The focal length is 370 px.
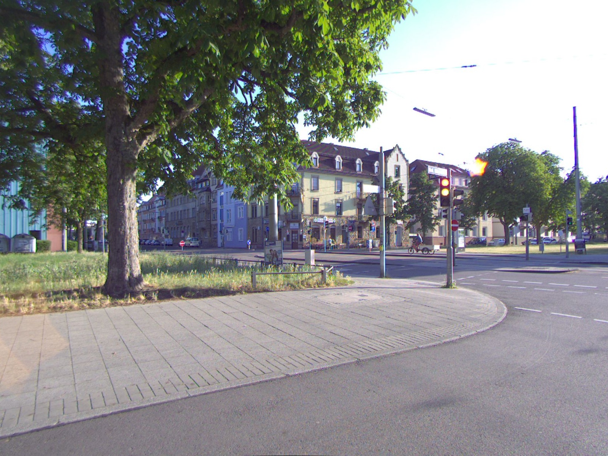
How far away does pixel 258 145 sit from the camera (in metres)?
11.7

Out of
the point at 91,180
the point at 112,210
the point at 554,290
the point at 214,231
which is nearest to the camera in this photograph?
the point at 112,210

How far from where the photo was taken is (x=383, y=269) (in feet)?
54.8

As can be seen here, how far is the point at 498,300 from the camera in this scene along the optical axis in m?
8.61

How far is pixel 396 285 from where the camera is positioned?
396 inches

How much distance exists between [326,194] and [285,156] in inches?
1879

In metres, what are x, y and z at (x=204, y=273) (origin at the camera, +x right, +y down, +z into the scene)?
(-3.13, 1.37, 11.66)

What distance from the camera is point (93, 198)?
12.5 meters

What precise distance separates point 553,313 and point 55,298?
9.23 metres

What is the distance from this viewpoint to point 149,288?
7719 mm

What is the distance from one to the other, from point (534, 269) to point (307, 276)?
10605 mm

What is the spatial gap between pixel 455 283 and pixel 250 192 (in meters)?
6.90

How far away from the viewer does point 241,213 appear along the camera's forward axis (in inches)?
2633

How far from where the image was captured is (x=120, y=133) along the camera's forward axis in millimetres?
7501

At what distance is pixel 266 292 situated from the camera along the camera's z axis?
8392 millimetres

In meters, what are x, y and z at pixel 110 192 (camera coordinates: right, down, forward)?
(-3.93, -0.68, 7.46)

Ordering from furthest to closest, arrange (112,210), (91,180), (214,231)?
(214,231) > (91,180) > (112,210)

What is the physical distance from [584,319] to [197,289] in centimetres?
743

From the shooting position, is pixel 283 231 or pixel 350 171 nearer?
pixel 283 231

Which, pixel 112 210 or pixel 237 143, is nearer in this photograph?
pixel 112 210

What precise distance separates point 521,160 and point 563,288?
5569cm

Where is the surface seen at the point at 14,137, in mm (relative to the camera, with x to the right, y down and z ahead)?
(-7718, -2310, 9761)

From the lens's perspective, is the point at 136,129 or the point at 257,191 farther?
the point at 257,191
